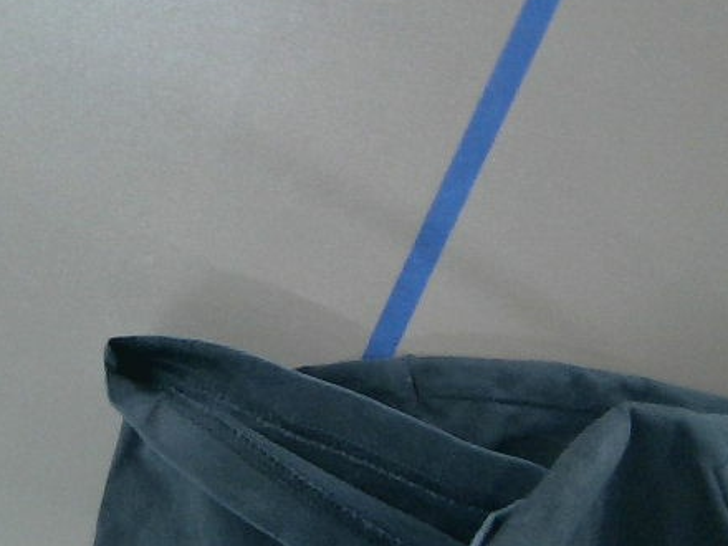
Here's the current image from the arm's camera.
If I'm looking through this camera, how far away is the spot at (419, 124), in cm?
25.9
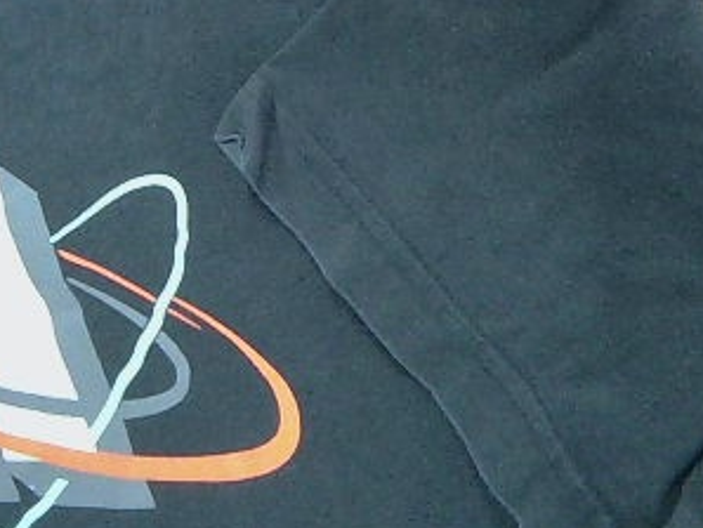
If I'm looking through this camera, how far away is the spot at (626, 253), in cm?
27.8
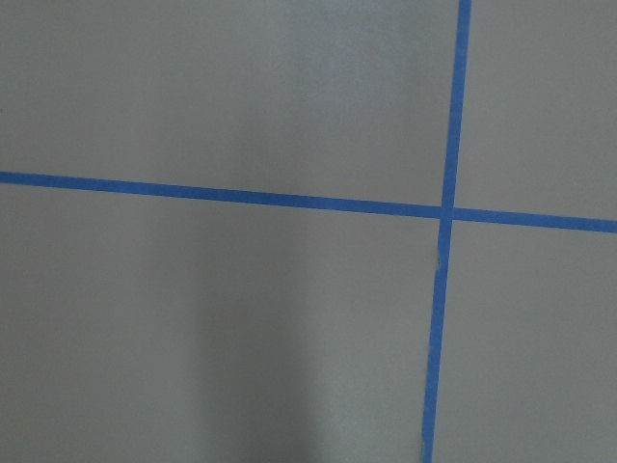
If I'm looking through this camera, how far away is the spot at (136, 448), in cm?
37.2
